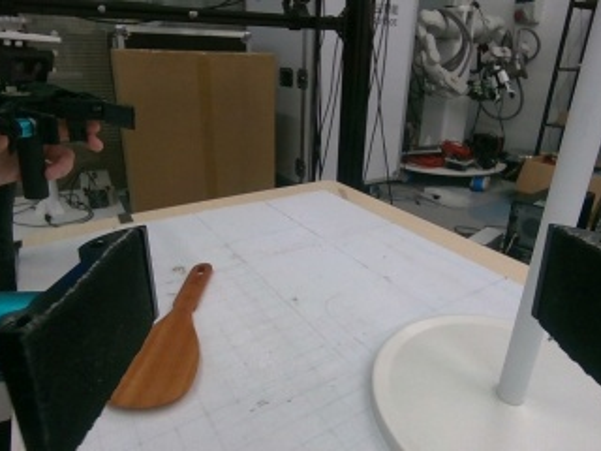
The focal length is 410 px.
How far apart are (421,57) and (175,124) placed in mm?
1847

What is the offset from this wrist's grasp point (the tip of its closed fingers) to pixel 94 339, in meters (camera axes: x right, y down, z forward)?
(-0.043, 0.012, -0.045)

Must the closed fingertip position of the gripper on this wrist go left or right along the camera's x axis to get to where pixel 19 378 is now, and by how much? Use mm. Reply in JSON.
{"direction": "left", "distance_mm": 45}

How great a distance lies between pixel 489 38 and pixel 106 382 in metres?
3.625

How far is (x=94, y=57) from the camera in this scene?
2613 mm

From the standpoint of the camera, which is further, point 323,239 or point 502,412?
point 323,239

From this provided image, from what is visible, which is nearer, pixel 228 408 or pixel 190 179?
pixel 228 408

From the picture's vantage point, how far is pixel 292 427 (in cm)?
28.9

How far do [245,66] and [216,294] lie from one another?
6.080 feet

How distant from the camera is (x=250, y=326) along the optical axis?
399 millimetres

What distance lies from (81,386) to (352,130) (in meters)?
1.573

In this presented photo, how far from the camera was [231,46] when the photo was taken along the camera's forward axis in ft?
7.356

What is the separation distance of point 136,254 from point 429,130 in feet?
11.442

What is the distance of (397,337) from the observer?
0.367 metres

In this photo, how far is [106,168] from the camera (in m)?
2.506

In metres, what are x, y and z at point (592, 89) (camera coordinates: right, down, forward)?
(0.155, -0.072, 0.215)

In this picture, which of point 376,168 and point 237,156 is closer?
point 237,156

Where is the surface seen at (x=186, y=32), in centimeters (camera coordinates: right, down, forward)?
(-59.2, -100.3, 211.5)

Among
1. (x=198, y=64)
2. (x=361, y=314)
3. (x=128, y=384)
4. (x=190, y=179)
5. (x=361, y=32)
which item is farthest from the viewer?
(x=190, y=179)

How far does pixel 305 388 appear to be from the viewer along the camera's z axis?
0.324m

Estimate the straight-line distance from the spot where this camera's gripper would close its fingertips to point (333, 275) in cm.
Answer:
38.4

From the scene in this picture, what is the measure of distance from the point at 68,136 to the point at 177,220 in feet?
0.887

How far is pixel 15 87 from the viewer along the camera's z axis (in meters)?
0.374

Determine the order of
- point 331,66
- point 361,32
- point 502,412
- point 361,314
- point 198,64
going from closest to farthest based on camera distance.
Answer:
point 502,412 < point 361,314 < point 361,32 < point 331,66 < point 198,64

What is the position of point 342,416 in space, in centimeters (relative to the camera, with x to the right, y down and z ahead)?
(3.1, 14.0, 29.9)

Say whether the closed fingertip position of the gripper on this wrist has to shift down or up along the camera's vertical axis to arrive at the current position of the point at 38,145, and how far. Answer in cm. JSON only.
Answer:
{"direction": "up", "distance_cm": 8.1}

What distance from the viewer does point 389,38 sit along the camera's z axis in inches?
92.02
